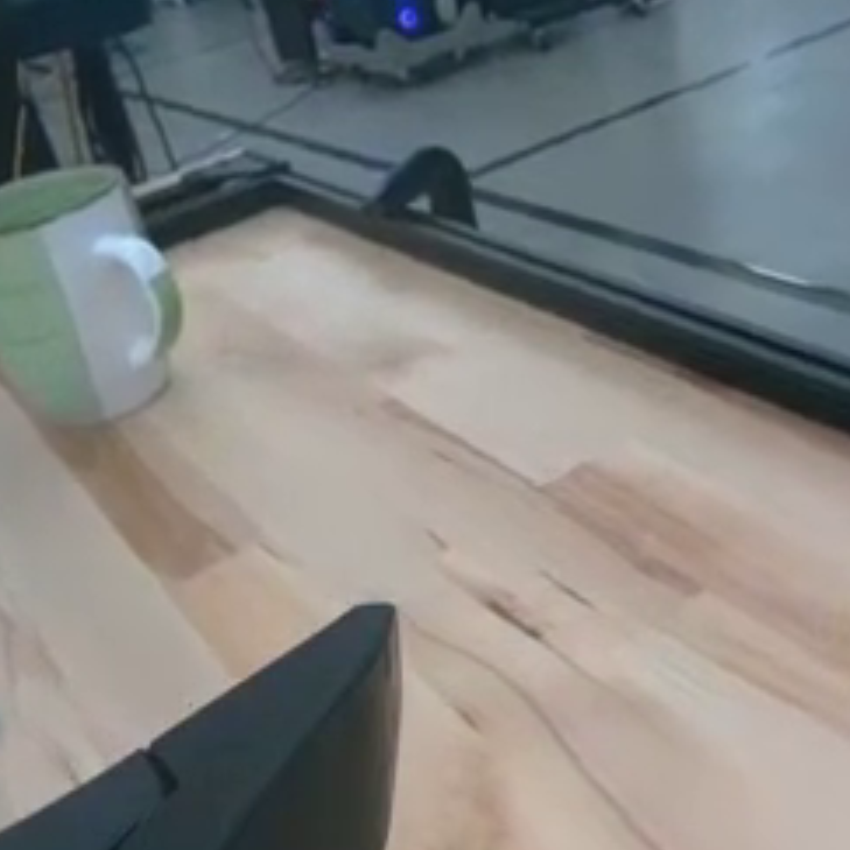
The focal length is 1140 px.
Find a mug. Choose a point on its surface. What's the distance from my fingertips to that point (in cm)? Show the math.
Where the fingertips would meet: pixel (642, 639), depth ≈ 10.9 cm
Mug: pixel (64, 285), depth ≈ 49.8 cm
Forward = object depth - fingertip depth = 49.8 - 10.9 = 38.9 cm
Right of the fingertips ≈ -21.6 cm
Down from the fingertips ≈ -8.9 cm
Straight-line distance = √(forward² + right² + down²) = √(38.9² + (-21.6)² + (-8.9)²) = 45.4 cm
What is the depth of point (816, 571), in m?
0.362
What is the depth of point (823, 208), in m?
2.872
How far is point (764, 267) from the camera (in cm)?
265.1
